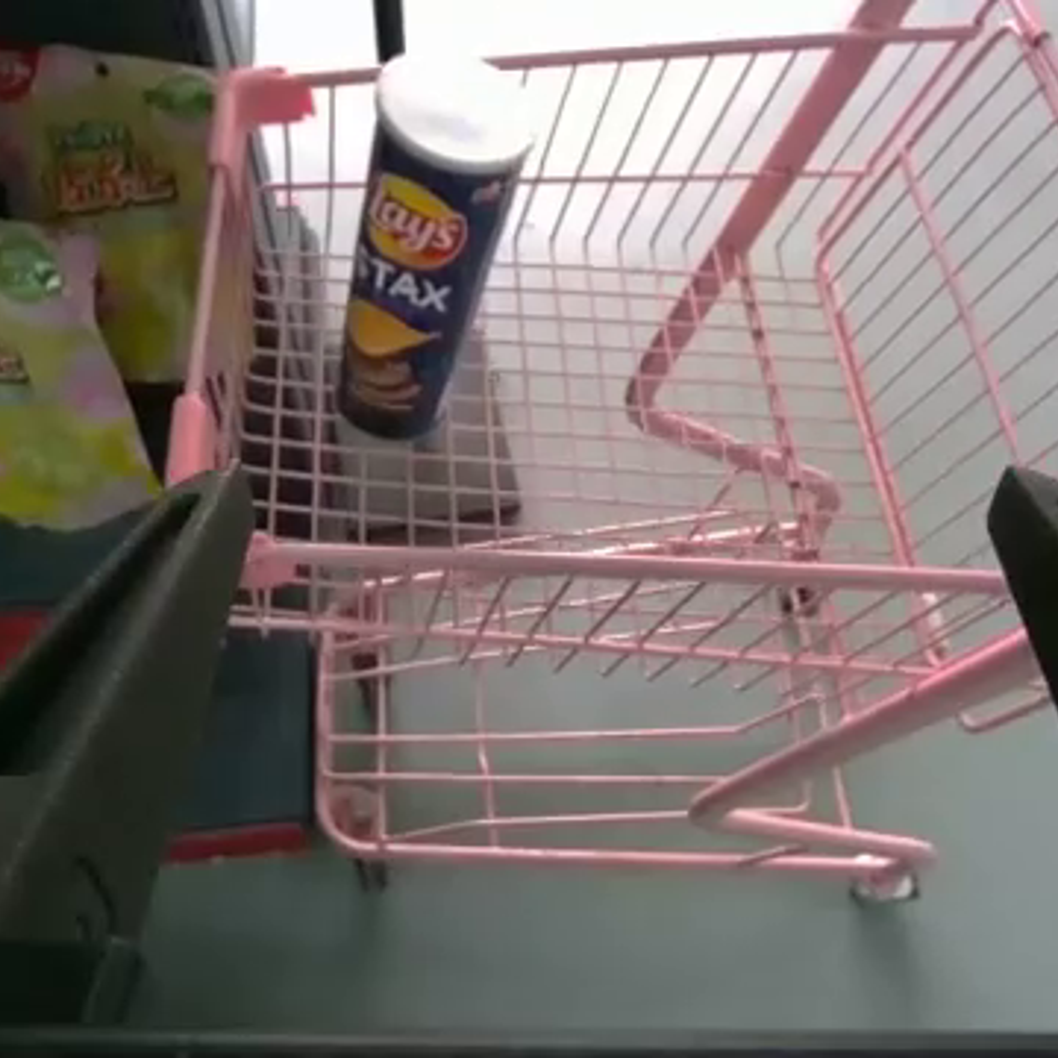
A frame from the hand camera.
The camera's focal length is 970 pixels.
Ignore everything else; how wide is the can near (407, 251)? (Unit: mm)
63 millimetres.
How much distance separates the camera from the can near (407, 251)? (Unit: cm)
43.2 centimetres.
